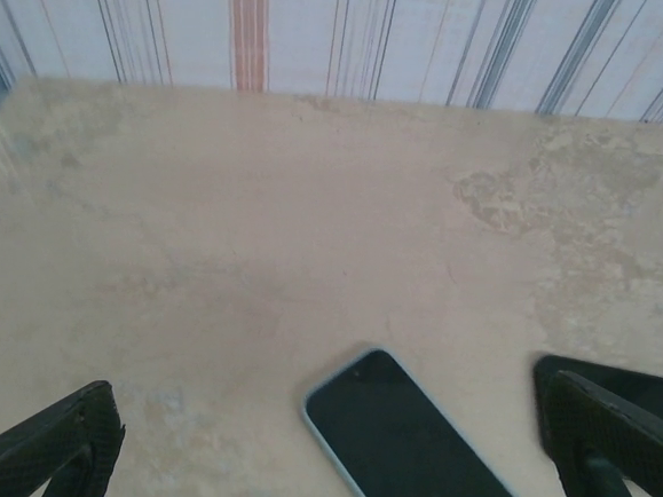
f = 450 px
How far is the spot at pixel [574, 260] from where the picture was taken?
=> 0.394 metres
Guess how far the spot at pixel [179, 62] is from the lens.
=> 0.469 metres
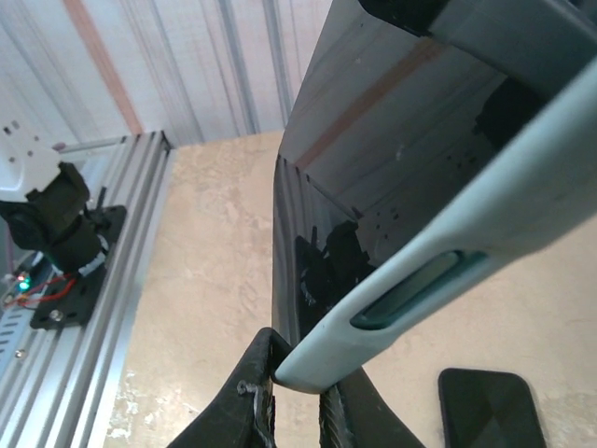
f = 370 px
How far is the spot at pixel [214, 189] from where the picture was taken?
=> 0.570 metres
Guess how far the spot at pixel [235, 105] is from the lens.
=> 0.694 metres
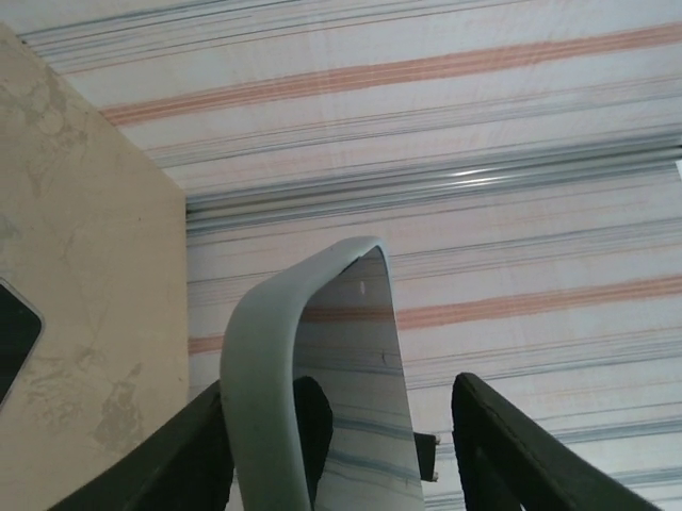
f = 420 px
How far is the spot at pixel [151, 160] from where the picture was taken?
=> 0.646 metres
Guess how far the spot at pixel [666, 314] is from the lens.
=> 0.725 metres
